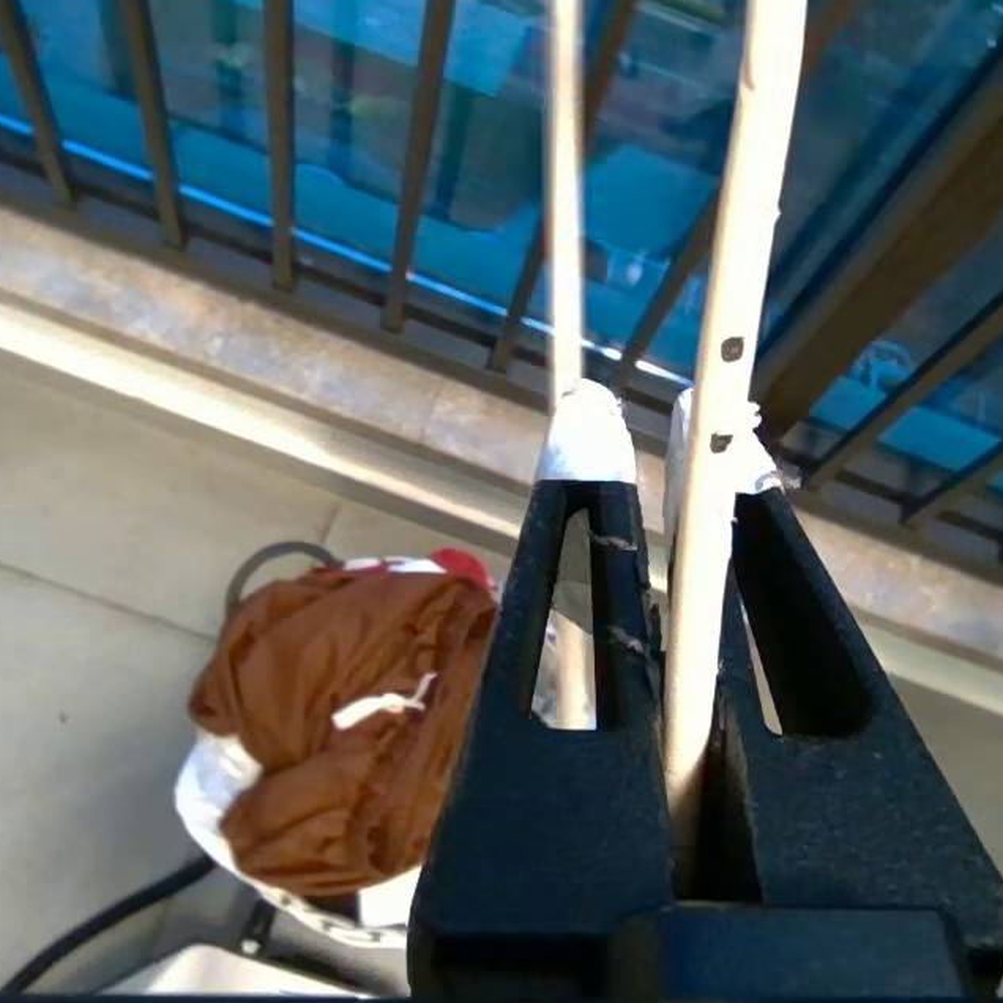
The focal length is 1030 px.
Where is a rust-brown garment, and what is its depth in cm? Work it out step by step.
Location: (336, 637)
Edge pixels: (278, 887), (368, 572)
Apparent span = √((368 − 278)² + (887 − 572)²) = 328 px
Actual span ≈ 28.6 cm
Depth = focal length × actual span ÷ apparent span = 1030 × 28.6 ÷ 328 = 89.8 cm
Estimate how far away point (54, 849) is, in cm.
116.7
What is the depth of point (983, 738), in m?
1.438
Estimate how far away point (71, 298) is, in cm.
113.1
